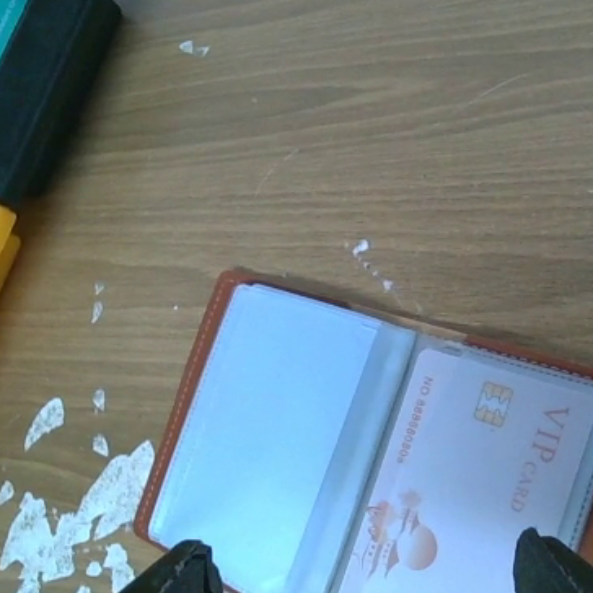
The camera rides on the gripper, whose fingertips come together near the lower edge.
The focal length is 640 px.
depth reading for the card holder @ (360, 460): 0.19 metres
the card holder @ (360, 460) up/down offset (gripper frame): 0.04 metres down
